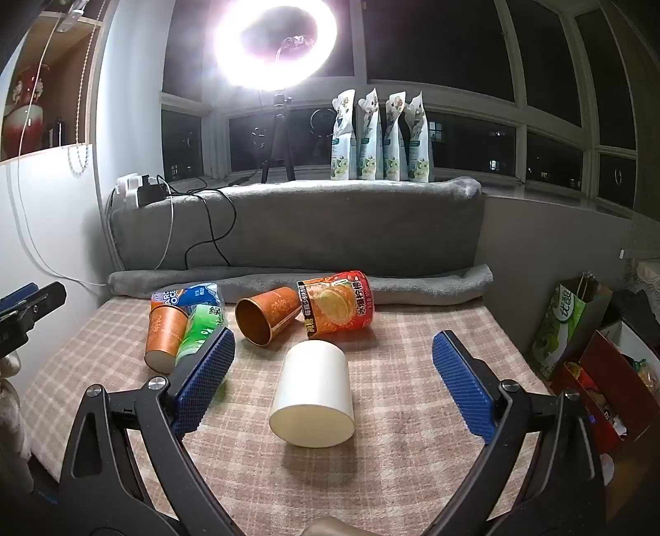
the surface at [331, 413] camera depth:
7 inches.
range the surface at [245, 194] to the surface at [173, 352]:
11 inches.
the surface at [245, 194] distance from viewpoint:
17 inches.
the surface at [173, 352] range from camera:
10 inches.
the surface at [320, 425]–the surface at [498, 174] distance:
56 inches.
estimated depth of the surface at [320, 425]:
7 inches.
